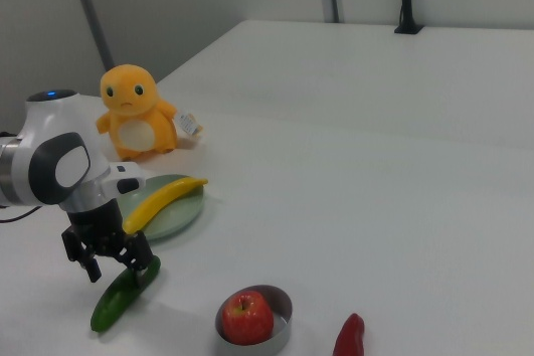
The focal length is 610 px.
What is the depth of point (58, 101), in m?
0.850
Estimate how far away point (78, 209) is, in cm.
91.9
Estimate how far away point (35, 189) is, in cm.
79.4
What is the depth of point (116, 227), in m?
0.968
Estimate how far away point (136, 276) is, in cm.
100.2
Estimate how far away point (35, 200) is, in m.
0.809
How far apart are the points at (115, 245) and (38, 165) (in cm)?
23.3
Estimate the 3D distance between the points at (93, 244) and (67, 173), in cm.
20.2
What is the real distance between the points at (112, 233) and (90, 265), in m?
0.104
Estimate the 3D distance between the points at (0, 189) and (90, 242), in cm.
21.3
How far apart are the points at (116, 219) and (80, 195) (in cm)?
7.8
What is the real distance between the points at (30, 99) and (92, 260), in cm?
31.6
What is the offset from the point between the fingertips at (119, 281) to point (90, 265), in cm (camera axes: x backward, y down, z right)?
0.6, -2.7, -4.7
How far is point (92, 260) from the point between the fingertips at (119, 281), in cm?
5.7
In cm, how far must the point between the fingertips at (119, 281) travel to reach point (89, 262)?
5.9
